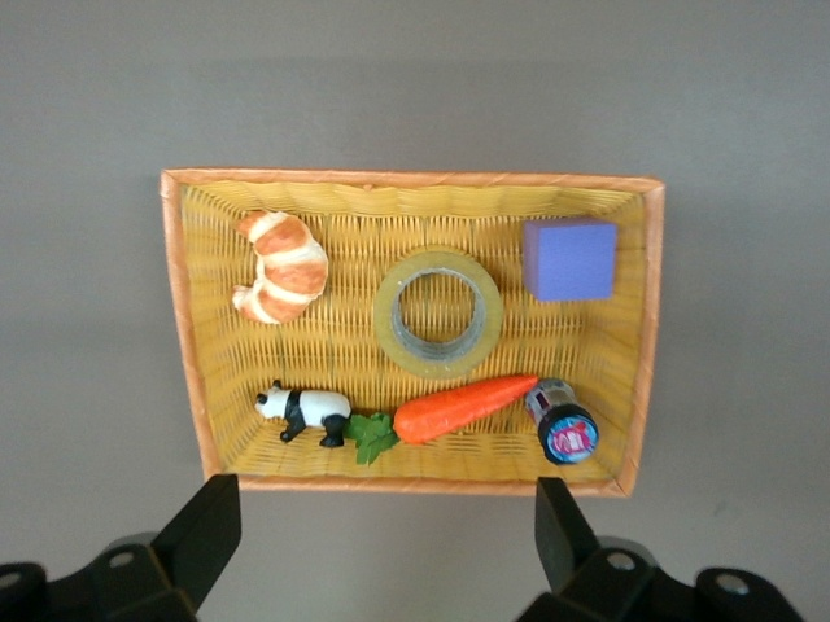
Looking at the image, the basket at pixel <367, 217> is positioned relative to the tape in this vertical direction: up.
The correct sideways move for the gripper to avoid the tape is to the left.
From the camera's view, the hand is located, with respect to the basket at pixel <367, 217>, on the right.
